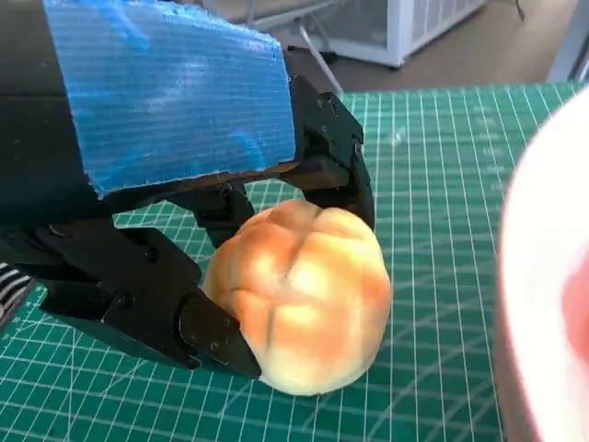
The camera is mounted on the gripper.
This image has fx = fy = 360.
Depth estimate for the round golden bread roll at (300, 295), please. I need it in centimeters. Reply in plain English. The distance between the lens and the round golden bread roll at (300, 295) is 11.3 cm.
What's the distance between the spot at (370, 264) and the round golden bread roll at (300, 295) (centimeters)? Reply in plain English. Going straight from the spot at (370, 264) to the round golden bread roll at (300, 295) covers 2.7 cm.
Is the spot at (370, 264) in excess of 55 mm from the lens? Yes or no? Yes.
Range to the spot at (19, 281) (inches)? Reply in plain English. Seen from the camera, the spot at (19, 281) lies at a depth of 8.2 in.
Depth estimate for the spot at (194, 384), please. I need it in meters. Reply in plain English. Seen from the camera, the spot at (194, 384) lies at a depth of 0.157 m.
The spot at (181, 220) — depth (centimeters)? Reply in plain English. The camera is separated from the spot at (181, 220) by 22.1 cm.
